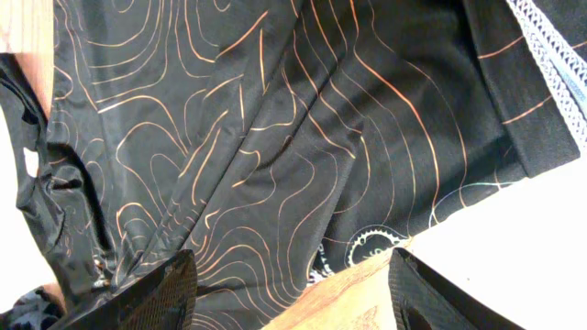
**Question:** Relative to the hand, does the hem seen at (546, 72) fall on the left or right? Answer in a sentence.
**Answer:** To grasp the hem seen at (546, 72), the jaws have to slide right.

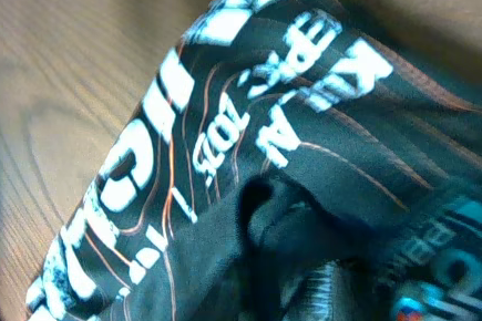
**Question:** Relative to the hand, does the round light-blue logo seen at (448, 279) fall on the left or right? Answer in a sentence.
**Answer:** To grasp the round light-blue logo seen at (448, 279), the jaws have to slide right.

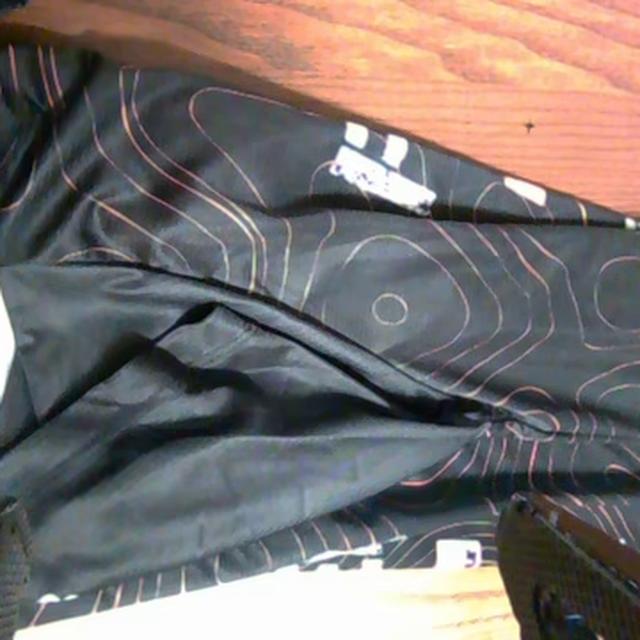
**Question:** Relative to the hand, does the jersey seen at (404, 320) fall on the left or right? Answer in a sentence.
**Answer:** To grasp the jersey seen at (404, 320), the jaws have to slide right.

